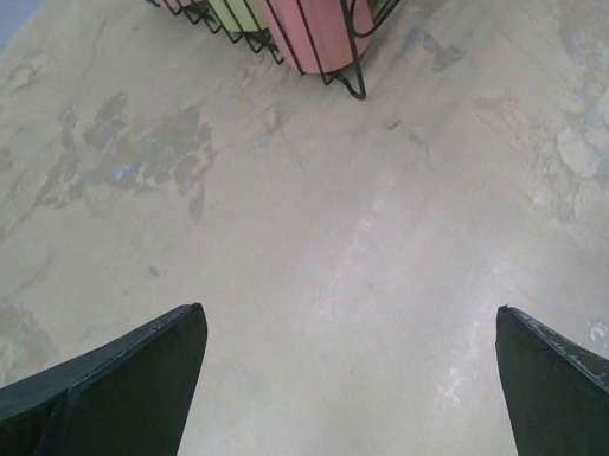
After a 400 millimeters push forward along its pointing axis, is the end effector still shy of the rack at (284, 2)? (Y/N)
N
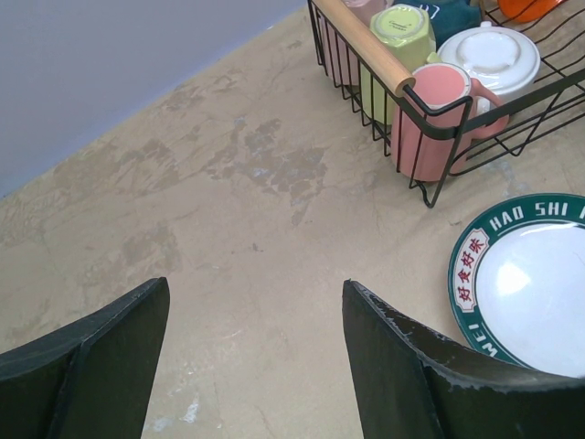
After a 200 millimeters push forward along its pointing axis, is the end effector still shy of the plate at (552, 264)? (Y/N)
N
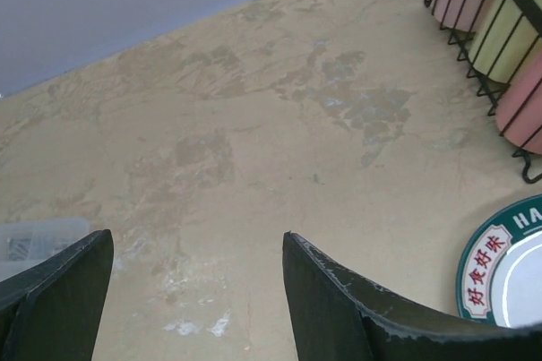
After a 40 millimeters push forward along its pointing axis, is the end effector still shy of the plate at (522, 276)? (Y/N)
Y
